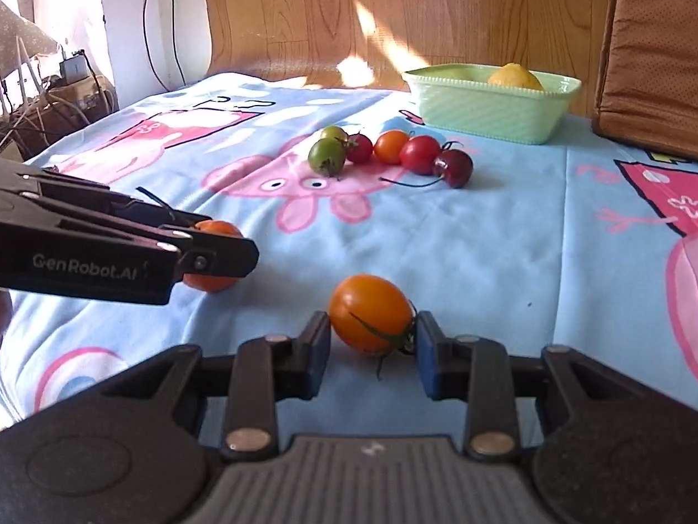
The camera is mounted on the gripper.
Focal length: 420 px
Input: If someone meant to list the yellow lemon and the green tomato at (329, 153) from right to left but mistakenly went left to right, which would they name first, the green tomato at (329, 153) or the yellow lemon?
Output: the green tomato
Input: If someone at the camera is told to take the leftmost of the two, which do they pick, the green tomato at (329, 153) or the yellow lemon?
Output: the green tomato
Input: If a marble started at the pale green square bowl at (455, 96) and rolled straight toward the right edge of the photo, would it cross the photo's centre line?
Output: no
